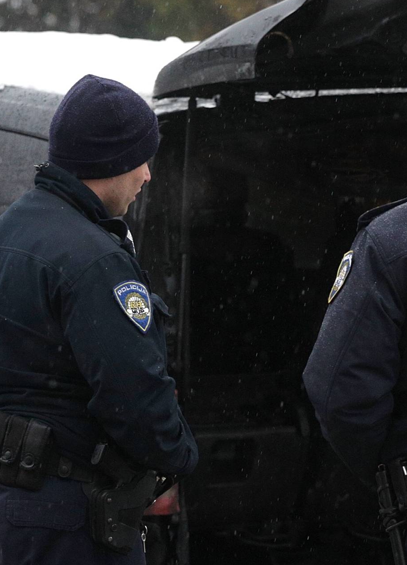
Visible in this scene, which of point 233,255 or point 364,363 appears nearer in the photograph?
point 364,363

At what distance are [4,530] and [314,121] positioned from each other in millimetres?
4212

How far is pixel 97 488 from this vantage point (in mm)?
6234

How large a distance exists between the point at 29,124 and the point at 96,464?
3101 millimetres

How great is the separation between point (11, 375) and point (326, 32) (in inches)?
74.2

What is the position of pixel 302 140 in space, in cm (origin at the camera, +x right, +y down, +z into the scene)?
(33, -47, 1047)

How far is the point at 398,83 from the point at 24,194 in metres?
2.78

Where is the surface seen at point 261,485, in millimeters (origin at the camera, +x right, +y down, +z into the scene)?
(204, 710, 10967)

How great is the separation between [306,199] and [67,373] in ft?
16.0

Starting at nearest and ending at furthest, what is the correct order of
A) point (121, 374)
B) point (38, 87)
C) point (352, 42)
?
1. point (121, 374)
2. point (352, 42)
3. point (38, 87)

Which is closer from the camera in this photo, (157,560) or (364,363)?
(364,363)

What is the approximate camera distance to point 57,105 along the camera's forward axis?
29.8ft

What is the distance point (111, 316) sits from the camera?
6.12m

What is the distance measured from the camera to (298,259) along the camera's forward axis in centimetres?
1116

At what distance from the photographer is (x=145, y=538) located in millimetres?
8363

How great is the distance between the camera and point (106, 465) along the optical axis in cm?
625

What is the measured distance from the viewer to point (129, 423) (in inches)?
242

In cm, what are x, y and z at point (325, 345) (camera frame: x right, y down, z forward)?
(24, 12, 626)

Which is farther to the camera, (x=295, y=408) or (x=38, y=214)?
(x=295, y=408)

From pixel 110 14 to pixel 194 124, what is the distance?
3552cm

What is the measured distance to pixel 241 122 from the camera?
9746 mm

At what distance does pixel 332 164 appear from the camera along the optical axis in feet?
35.8

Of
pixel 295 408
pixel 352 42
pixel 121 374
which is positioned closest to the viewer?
pixel 121 374
